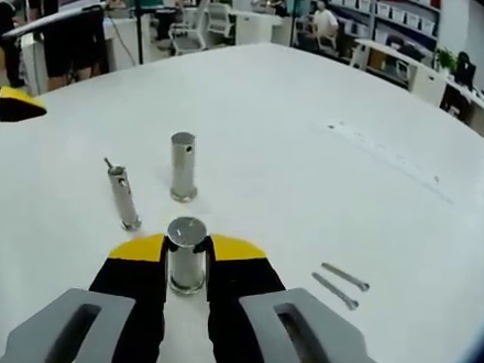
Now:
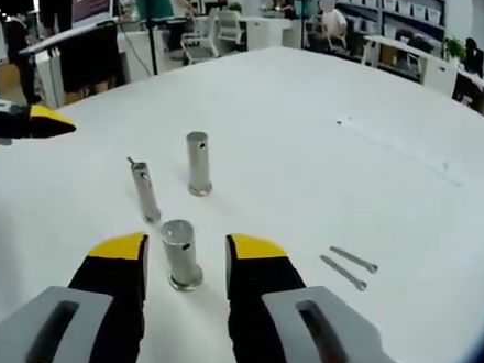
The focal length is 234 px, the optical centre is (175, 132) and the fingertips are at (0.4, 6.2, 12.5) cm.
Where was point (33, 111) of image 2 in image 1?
[2, 92]
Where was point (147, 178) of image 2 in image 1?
[126, 185]
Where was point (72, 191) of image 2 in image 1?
[46, 189]
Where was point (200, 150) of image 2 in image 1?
[186, 153]
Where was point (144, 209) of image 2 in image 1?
[122, 217]
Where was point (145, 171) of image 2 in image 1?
[124, 176]
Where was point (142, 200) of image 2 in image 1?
[120, 208]
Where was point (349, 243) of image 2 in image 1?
[339, 259]
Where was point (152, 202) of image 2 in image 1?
[130, 210]
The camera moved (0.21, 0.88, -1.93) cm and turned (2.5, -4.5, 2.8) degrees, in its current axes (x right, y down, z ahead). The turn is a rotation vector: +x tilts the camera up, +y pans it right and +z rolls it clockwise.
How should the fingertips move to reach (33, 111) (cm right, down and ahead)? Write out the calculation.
In image 1: (2, 92)
Lens distortion: too large to triangulate
Estimated depth: about 19.2 cm
Right of the camera: about -13.5 cm
Down from the camera: about -2.0 cm
Offset = (right, down, depth) - fingertips = (-13.5, -2.0, 19.2) - (0.4, 6.2, 12.5) = (-13.9, -8.2, 6.7) cm
If I closed now, would that point be between the fingertips? no
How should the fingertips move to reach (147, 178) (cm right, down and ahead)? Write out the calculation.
In image 1: (126, 185)
Lens distortion: small
Corrected for the turn = (126, 185) rotated by (-2.5, 4.5, -2.8) degrees = (147, 197)
Parallax in y = 197 - 178 = 19 px
Pixels from centre = 197 - 132 = 65 px
Depth = (focal length * move down - pixels from centre * move ahead) / parallax = (234 * 0.88 - 65 * (-1.93)) / 19 = (205.92 - (-125.45)) / 19 = 331.37 / 19 = 17.4 cm
Right of the camera = (x - centre x) * depth / focal length = (147 - 175) * 17.4 / 234 = -2.1 cm
Down from the camera = (y - centre y) * depth / focal length = (178 - 132) * 17.4 / 234 = 3.4 cm
Offset = (right, down, depth) - fingertips = (-2.1, 3.4, 17.4) - (0.4, 6.2, 12.5) = (-2.5, -2.8, 4.9) cm
If I closed now, would that point be between the fingertips? no
